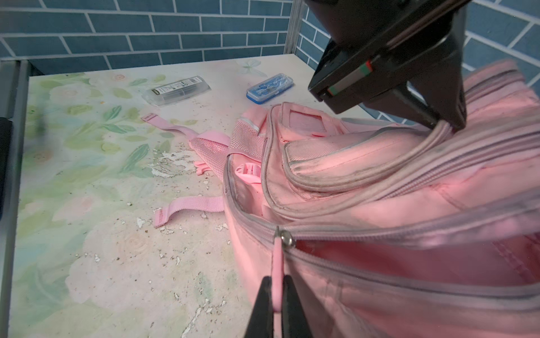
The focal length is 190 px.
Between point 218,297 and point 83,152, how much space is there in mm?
315

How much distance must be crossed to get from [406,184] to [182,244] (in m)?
0.261

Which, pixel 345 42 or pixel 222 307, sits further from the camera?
pixel 222 307

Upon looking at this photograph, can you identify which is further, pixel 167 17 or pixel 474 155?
pixel 167 17

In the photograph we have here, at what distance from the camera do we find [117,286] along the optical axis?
0.218m

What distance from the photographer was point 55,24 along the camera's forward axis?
16.19 inches

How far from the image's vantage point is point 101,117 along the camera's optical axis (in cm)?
36.6

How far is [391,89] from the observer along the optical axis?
10.6cm

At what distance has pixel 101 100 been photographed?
0.391 metres

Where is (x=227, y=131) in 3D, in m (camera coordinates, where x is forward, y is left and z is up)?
(0.401, 0.099, 0.088)

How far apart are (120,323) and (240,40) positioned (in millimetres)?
728

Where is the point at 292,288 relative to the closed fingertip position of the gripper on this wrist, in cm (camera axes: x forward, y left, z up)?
(-1.2, -0.9, 0.5)

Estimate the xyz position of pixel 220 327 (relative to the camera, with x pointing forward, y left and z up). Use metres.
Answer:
(0.212, 0.060, -0.158)

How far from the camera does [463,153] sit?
108 mm

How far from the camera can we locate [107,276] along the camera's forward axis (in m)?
0.222

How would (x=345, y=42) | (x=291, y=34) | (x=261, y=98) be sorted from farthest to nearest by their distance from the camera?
(x=291, y=34) > (x=261, y=98) > (x=345, y=42)

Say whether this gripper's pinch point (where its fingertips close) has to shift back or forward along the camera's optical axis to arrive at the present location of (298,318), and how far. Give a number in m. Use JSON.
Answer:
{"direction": "back", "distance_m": 0.028}

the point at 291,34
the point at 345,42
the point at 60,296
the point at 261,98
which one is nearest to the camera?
the point at 345,42

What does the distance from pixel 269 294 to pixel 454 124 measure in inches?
5.43

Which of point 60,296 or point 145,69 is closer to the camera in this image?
point 60,296

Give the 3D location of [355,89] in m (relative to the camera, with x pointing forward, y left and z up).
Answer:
(0.117, -0.050, 0.050)

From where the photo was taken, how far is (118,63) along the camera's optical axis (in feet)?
1.671

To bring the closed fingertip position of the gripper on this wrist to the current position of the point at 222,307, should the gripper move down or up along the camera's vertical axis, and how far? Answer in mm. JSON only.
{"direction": "down", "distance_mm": 93}

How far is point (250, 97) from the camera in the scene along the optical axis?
1.580 feet

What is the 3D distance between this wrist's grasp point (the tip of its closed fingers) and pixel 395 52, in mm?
125

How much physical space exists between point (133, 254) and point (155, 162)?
14.4 cm

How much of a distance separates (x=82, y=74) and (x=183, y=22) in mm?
275
